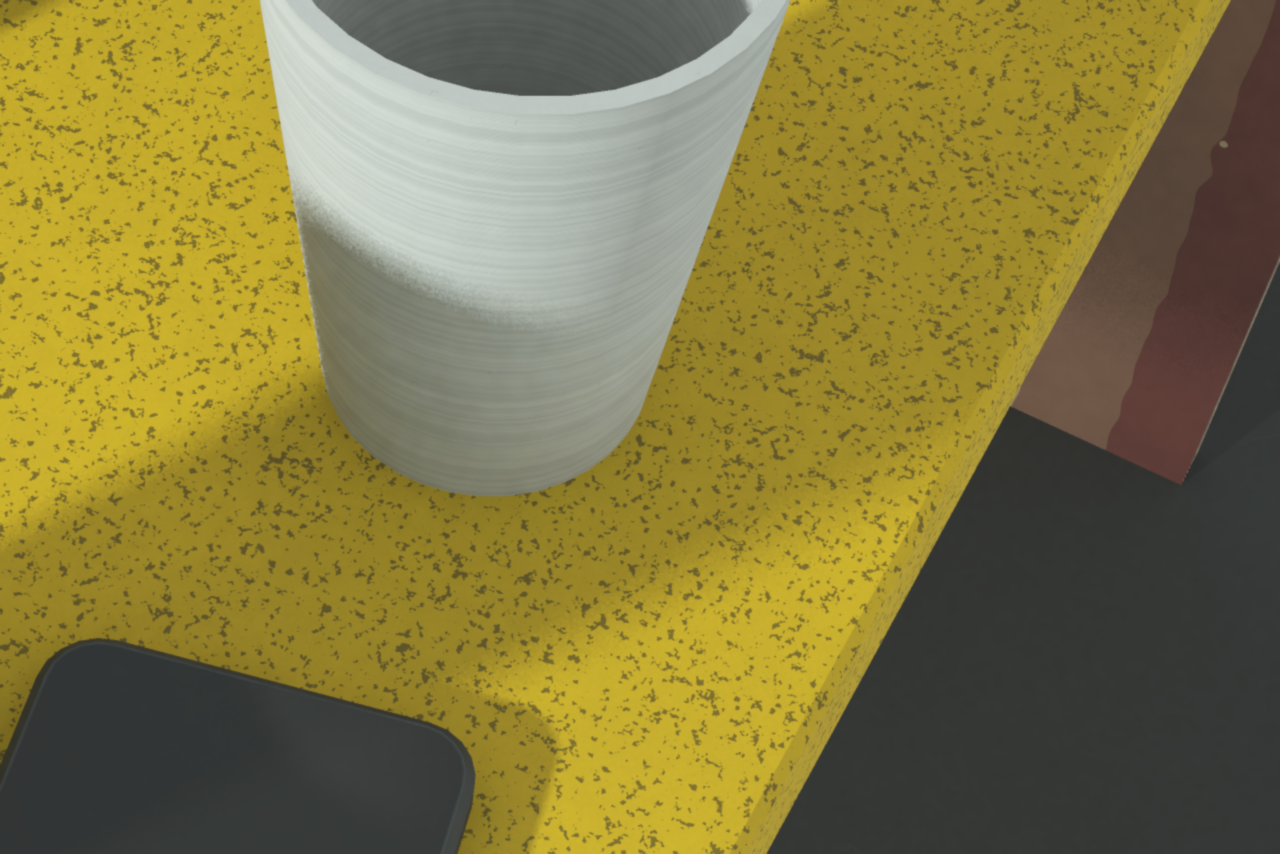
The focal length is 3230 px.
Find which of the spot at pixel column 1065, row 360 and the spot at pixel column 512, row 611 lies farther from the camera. the spot at pixel column 1065, row 360
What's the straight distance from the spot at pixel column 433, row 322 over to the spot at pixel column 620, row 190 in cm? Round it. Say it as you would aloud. four centimetres
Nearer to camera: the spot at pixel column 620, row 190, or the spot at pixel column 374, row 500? the spot at pixel column 620, row 190
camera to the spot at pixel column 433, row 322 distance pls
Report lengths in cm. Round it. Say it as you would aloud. forty-seven centimetres
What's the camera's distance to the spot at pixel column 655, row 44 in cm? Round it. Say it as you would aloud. fifty centimetres
